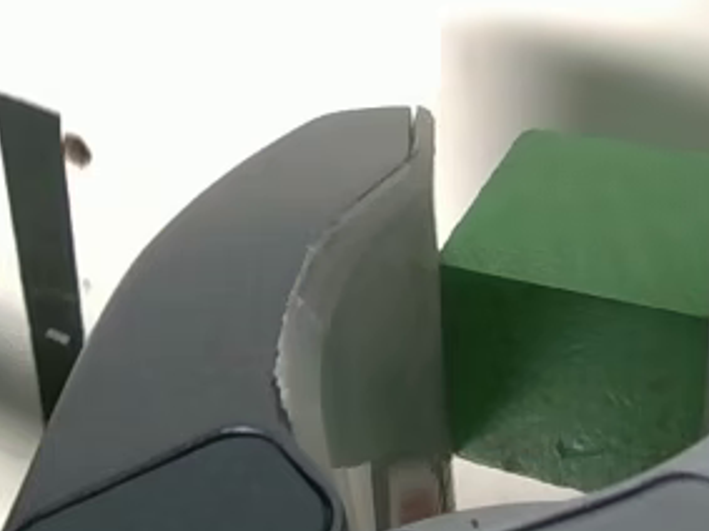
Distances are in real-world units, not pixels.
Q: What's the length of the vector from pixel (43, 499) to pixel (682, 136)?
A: Roughly 144 mm.
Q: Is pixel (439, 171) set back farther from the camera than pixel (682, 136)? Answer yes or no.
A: Yes.
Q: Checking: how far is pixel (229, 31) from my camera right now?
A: The depth is 211 mm.
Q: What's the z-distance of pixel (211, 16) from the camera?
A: The depth is 211 mm.
